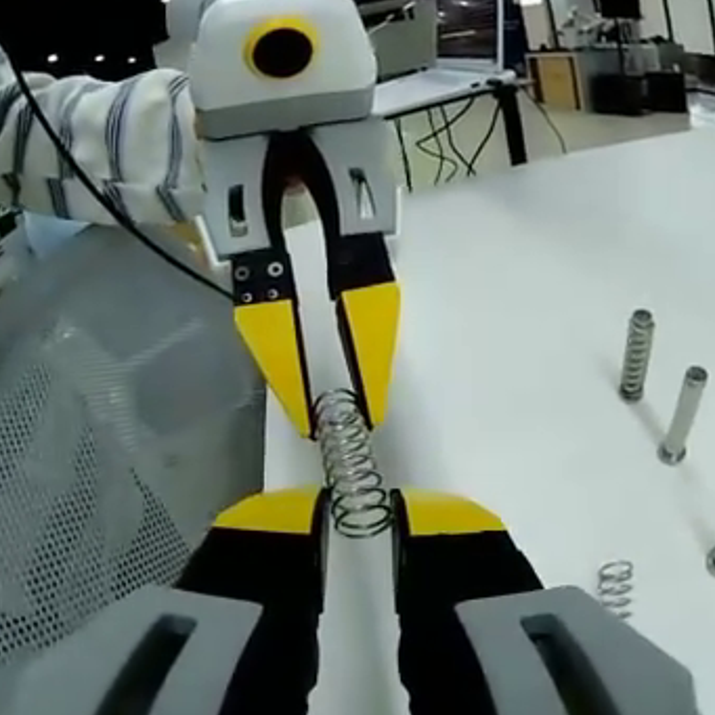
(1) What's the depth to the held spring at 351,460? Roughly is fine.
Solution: 13 cm.
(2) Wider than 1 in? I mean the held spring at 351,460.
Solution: No.
